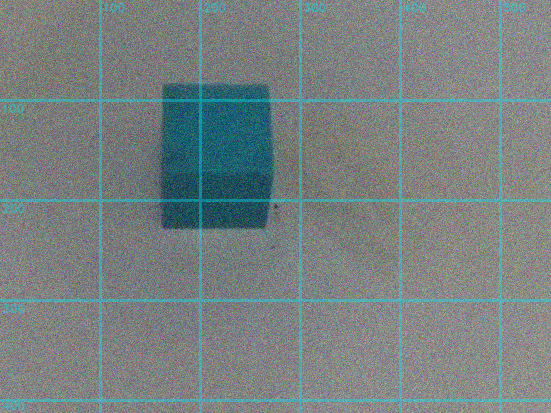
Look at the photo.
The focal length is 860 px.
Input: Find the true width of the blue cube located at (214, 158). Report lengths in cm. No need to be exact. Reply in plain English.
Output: The width across the blue cube located at (214, 158) works out to 4 cm.
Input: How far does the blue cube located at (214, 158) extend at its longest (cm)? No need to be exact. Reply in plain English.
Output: At full length, the blue cube located at (214, 158) measures close to 5 cm.
